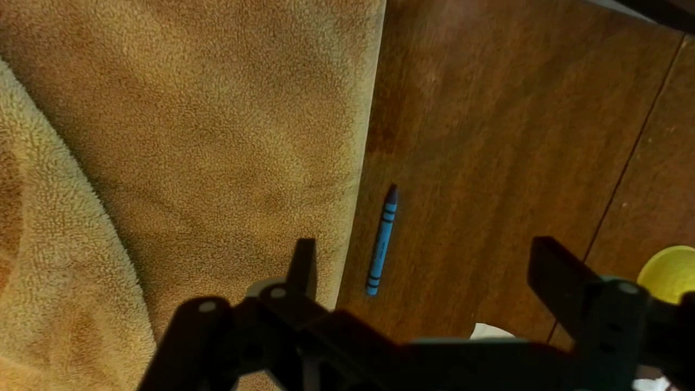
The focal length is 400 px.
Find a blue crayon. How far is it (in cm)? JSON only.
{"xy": [392, 199], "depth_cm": 28.0}
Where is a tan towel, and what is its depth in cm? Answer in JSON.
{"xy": [201, 96], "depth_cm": 24.9}
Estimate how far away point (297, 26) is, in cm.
24.3
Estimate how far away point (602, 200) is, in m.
0.299
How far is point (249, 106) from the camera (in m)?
0.255
